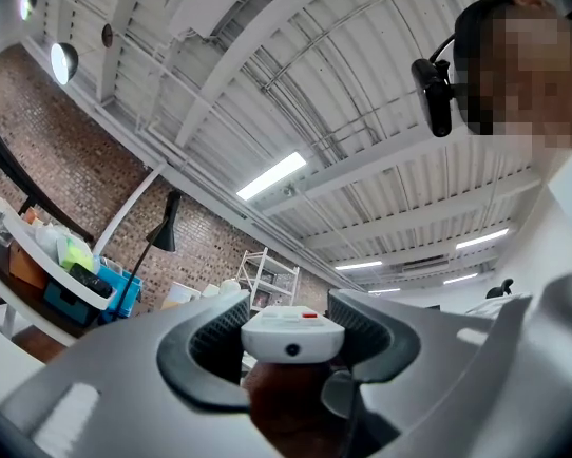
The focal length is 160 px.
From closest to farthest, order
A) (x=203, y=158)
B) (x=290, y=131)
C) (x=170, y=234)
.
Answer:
(x=170, y=234) < (x=290, y=131) < (x=203, y=158)

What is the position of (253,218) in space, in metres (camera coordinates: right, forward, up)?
(-0.614, 3.009, 0.189)

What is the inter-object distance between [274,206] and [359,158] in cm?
151.6

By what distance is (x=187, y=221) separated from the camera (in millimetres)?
2391

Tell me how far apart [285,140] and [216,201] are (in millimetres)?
1706

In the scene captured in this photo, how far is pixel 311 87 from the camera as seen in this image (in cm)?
136.1

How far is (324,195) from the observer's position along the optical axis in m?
2.760

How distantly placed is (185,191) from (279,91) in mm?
2147

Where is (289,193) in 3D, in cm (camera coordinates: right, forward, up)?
(5.0, 207.7, 46.9)

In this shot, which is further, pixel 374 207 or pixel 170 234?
pixel 374 207

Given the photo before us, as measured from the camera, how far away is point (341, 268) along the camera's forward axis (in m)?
4.269

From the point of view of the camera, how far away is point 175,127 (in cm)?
196.4

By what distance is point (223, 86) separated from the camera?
133.5cm

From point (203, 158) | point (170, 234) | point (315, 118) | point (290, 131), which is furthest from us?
point (203, 158)

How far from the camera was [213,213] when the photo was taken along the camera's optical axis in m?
2.774

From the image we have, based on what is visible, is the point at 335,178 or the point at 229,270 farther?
the point at 229,270

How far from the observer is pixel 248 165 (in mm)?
2473

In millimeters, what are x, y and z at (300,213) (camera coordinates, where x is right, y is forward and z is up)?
(299, 3311, 319)

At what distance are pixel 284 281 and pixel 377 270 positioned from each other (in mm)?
3166

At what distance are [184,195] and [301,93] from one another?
93.18 inches

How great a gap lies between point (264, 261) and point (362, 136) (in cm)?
232.9

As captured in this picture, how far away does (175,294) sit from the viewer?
84.7 cm

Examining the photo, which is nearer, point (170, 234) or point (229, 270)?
point (170, 234)
